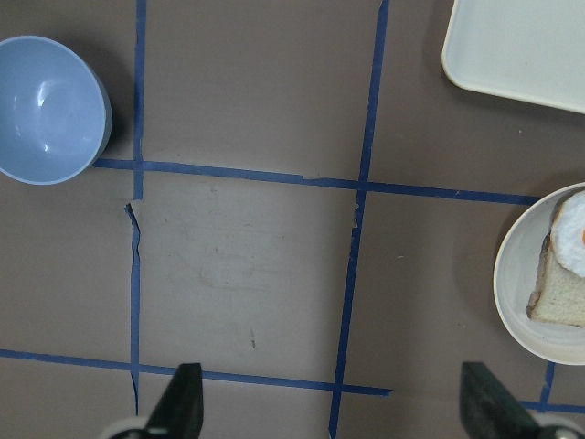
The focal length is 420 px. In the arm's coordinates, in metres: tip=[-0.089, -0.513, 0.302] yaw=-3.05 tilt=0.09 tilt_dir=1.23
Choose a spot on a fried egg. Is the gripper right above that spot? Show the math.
Fried egg: at (568, 230)
Spot straight below the gripper: (316, 222)
Gap right in the picture ≈ 0.255 m
Gap up in the picture ≈ -0.004 m
Picture right, in the arm's axes = (cos(yaw), sin(yaw)) = (cos(-3.05), sin(-3.05)) = (-0.996, -0.091)
Picture up, in the arm's axes = (-sin(yaw), cos(yaw)) = (0.091, -0.996)
Move = gap right · picture right + gap up · picture up = 0.255 · (-0.996, -0.091) + (-0.004) · (0.091, -0.996) = (-0.254, -0.019) m
Target = tip + move = (-0.089, -0.513) + (-0.254, -0.019) = (-0.343, -0.532) m
Length of the move = √((-0.254)² + (-0.019)²) = 0.255 m
Lined up (within 0.02 m)? 0.255 ≥ 0.02, so no
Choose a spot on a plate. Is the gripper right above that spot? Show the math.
Plate: at (559, 343)
Spot straight below the gripper: (316, 222)
Gap right in the picture ≈ 0.272 m
Gap up in the picture ≈ -0.136 m
Picture right, in the arm's axes = (cos(yaw), sin(yaw)) = (cos(-3.05), sin(-3.05)) = (-0.996, -0.091)
Picture up, in the arm's axes = (-sin(yaw), cos(yaw)) = (0.091, -0.996)
Move = gap right · picture right + gap up · picture up = 0.272 · (-0.996, -0.091) + (-0.136) · (0.091, -0.996) = (-0.283, 0.111) m
Target = tip + move = (-0.089, -0.513) + (-0.283, 0.111) = (-0.372, -0.402) m
Length of the move = √((-0.283)² + 0.111²) = 0.304 m
Lined up (within 0.02 m)? 0.304 ≥ 0.02, so no
